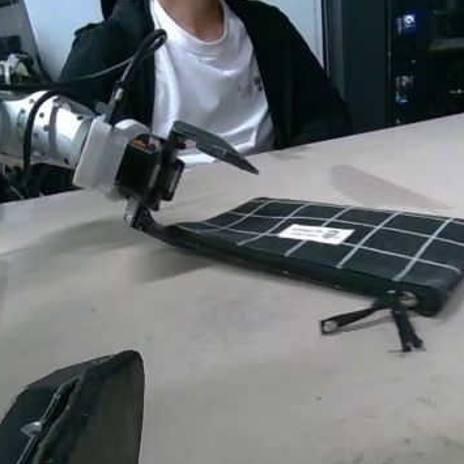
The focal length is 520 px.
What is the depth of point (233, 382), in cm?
26.8
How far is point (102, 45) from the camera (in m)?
0.85
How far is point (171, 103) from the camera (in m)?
0.88
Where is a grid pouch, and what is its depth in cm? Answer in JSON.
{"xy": [405, 259], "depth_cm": 33.3}
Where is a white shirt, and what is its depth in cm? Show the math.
Pixel: (208, 82)
Opposite edges: (155, 76), (258, 75)
Size in the image = √((258 − 155)² + (76 − 75)²) = 103 px
Actual size ≈ 18.3 cm
Distance = focal length × actual size / size in the image = 520 × 18.3 / 103 = 92.4 cm
